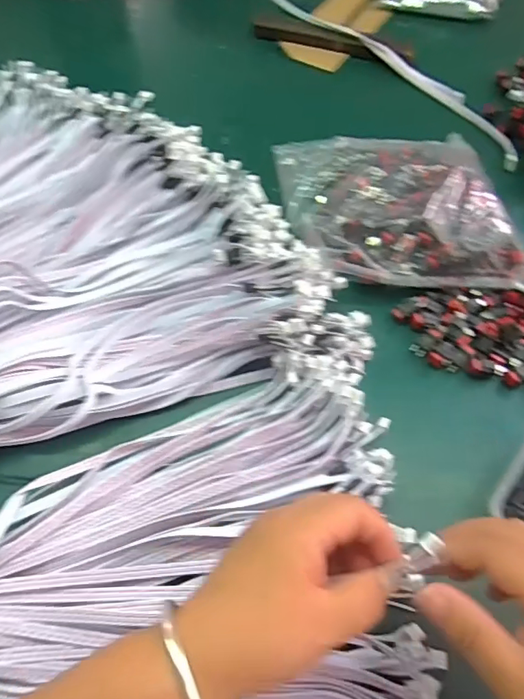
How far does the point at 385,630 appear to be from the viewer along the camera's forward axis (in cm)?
32.5

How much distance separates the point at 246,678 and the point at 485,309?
0.339m

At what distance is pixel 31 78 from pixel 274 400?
0.453m

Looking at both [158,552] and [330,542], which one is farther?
[158,552]

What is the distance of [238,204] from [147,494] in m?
0.246

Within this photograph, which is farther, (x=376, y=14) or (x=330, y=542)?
(x=376, y=14)

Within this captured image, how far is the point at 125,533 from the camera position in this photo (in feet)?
1.072

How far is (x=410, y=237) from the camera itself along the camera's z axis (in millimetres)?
424

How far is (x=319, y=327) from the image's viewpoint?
392mm

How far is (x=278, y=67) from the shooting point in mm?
623

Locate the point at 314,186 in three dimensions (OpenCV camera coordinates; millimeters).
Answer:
(49, -153, 472)

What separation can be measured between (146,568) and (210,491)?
0.200 feet

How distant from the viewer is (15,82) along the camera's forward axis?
1.752 feet

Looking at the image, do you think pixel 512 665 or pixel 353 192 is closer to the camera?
pixel 512 665

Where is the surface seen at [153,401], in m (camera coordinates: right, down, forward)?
(-0.084, 0.040, 0.389)

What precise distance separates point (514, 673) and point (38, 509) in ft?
0.893

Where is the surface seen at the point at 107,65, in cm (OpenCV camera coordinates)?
(-20.9, -38.4, 66.6)

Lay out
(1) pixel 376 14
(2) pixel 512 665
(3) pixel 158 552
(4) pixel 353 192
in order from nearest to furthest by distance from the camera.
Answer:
(2) pixel 512 665
(3) pixel 158 552
(4) pixel 353 192
(1) pixel 376 14

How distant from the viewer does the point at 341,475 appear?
1.144 ft

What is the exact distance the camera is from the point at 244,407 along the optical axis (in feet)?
1.227

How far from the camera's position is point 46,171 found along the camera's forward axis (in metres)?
0.480

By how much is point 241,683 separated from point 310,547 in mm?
62

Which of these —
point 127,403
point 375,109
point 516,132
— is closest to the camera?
point 127,403
